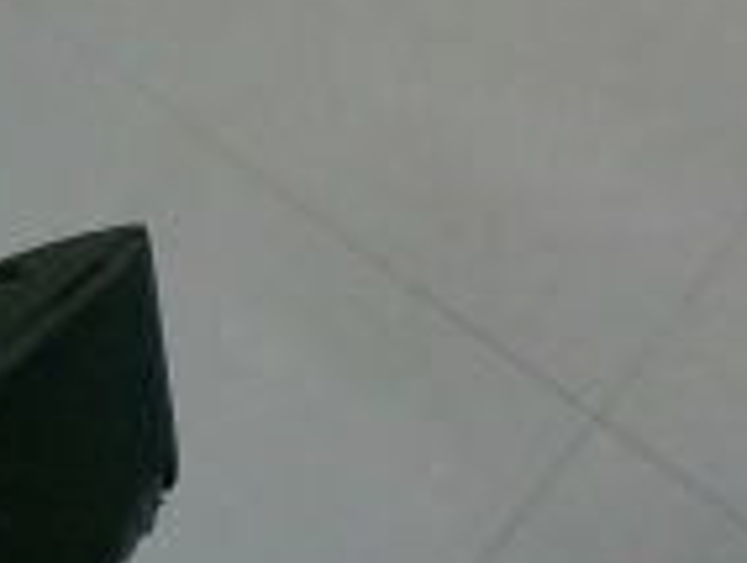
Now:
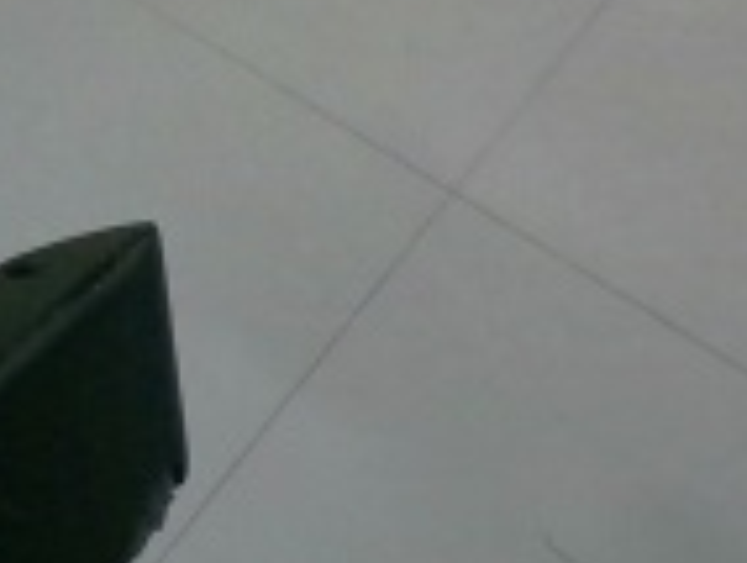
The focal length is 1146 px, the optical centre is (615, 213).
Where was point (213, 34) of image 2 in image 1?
[336, 214]
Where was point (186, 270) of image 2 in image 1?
[305, 485]
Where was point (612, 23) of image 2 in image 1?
out of view
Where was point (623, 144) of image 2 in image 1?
out of view
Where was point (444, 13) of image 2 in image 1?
[581, 202]
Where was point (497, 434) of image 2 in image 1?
out of view
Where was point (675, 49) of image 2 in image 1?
out of view
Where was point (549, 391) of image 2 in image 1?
out of view
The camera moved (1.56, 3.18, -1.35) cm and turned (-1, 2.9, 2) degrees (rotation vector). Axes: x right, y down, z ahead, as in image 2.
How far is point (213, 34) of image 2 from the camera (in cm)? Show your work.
In image 1: (336, 214)
Lens distortion: small
Without the rotation = (336, 214) rotated by (1, -2.9, -2) degrees = (274, 205)
Parallax in y = 205 - 34 = 171 px
Pixels from centre = 205 - 213 = -8 px
Depth = (focal length × move down - pixels from centre × move ahead) / parallax = (1146 × 3.18 - (-8) × (-1.35)) / 171 = (3644.28 - 10.8) / 171 = 3633.48 / 171 = 21.2 cm
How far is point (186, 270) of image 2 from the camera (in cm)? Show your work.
In image 1: (305, 485)
Lens distortion: small
Without the rotation = (305, 485) rotated by (1, -2.9, -2) degrees = (253, 480)
Parallax in y = 480 - 270 = 210 px
Pixels from centre = 480 - 213 = 267 px
Depth = (focal length × move down - pixels from centre × move ahead) / parallax = (1146 × 3.18 - 267 × (-1.35)) / 210 = (3644.28 - (-360.45)) / 210 = 4004.73 / 210 = 19.1 cm
